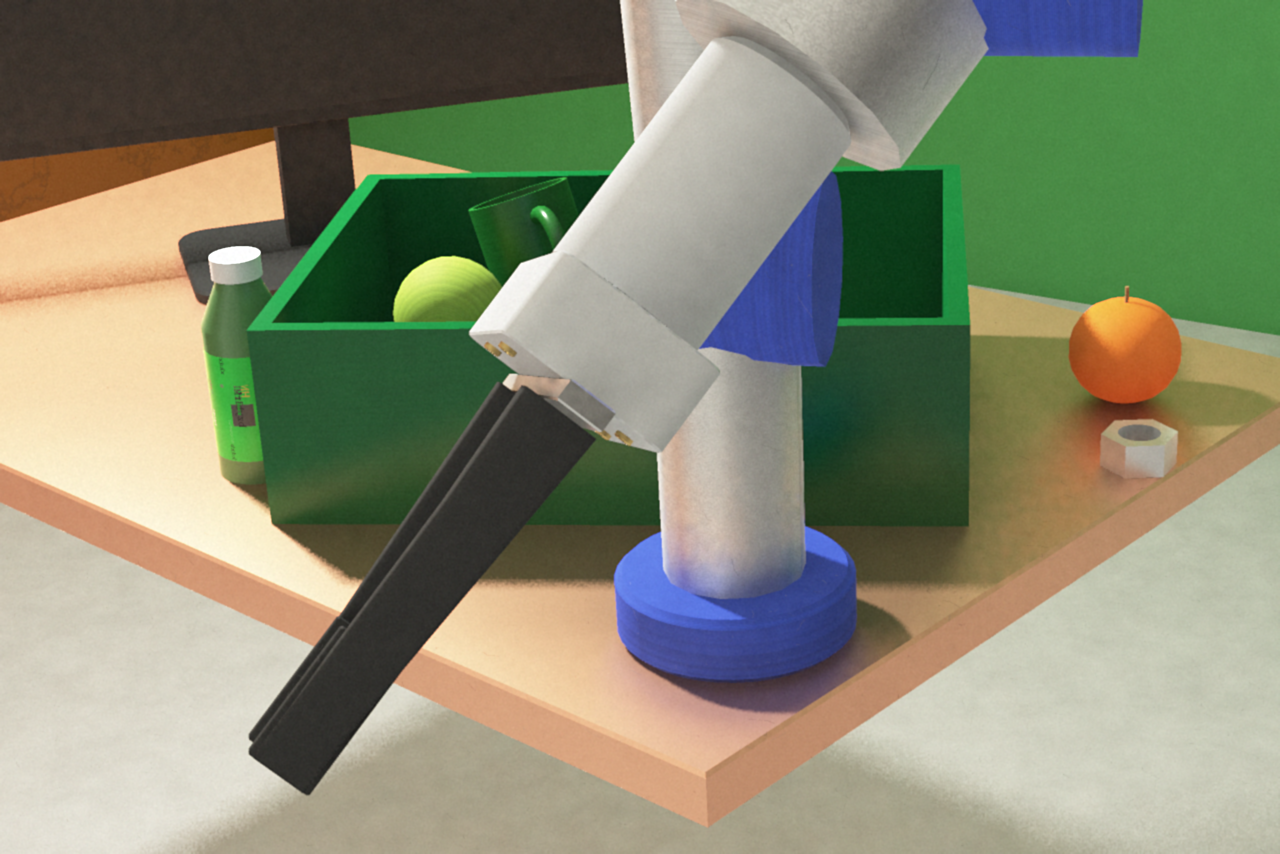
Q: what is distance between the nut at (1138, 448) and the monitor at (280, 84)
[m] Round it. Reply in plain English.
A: Close to 0.7 m.
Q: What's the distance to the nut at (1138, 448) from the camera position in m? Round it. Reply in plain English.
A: Somewhere near 1.3 m.
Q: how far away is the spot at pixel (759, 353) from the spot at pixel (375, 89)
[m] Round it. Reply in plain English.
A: Around 0.7 m.
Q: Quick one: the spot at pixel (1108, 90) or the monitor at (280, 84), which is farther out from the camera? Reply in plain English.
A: That's the spot at pixel (1108, 90).
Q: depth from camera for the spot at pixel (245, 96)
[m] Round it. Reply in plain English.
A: Close to 1.7 m.
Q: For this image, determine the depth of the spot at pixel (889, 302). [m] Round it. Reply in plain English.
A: That's 1.5 m.
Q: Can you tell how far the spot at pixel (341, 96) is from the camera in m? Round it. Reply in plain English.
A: 1.7 m from the camera.
